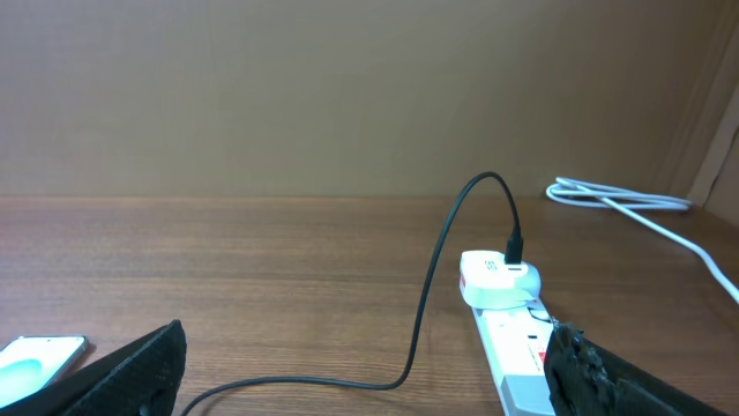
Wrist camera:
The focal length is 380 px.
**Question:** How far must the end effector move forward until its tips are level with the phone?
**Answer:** 0.157 m

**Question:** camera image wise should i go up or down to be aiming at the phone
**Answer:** Down

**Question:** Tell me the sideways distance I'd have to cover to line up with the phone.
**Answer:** 0.277 m to the left

